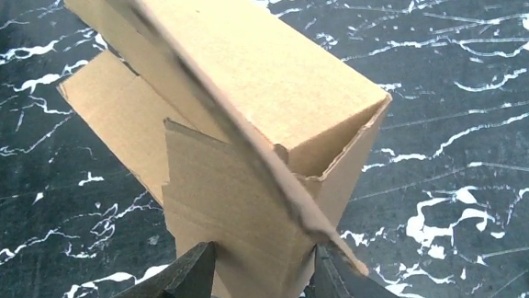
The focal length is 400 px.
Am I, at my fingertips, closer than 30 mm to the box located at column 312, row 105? No
